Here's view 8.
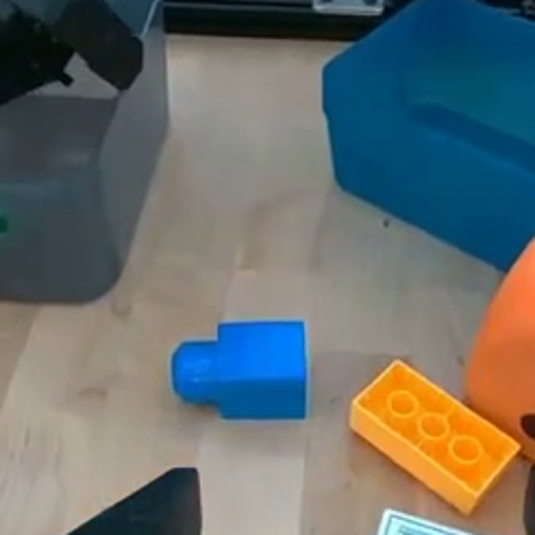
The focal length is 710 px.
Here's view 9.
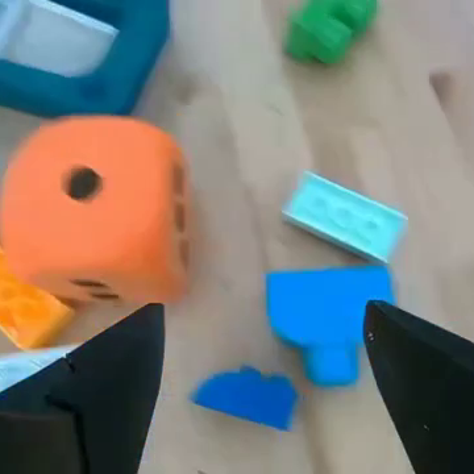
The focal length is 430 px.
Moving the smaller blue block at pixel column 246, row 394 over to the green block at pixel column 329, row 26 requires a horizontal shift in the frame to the right.
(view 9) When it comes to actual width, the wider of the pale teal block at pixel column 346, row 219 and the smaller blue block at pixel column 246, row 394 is the pale teal block.
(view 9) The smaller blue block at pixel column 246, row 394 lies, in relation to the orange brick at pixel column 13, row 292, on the right side of it in the image.
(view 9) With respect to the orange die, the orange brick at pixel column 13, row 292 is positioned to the left in the frame.
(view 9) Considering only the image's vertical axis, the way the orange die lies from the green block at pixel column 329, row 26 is down.
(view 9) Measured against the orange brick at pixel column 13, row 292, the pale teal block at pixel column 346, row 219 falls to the right in the image.
